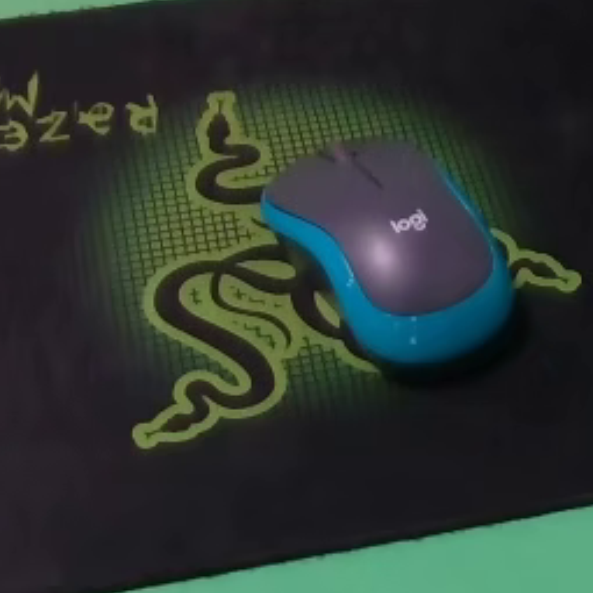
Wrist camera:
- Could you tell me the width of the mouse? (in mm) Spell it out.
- Fifty-one millimetres
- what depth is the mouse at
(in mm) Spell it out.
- Four hundred seventeen millimetres
